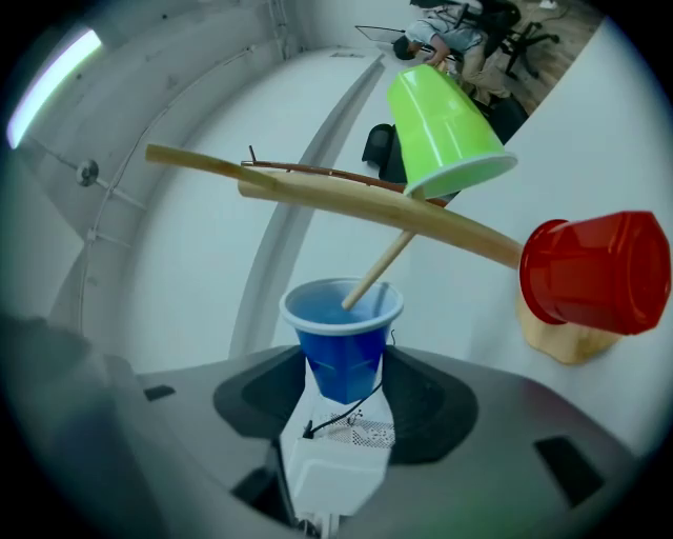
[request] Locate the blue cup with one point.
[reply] (344, 338)
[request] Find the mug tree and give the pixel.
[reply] (369, 204)
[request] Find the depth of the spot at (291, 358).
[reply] The spot at (291, 358) appears at a camera distance of 8.7 centimetres.
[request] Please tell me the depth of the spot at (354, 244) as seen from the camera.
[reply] From where the picture was taken, the spot at (354, 244) is about 87.5 centimetres away.
